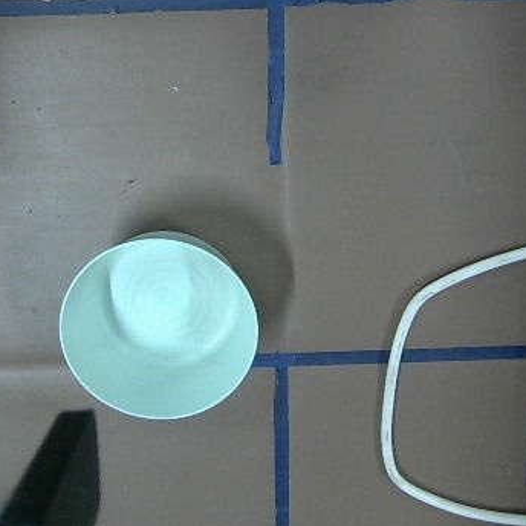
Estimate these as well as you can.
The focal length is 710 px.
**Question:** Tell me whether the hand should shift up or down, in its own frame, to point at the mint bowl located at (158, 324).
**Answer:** Down.

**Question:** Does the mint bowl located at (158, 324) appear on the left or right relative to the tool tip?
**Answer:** Left.

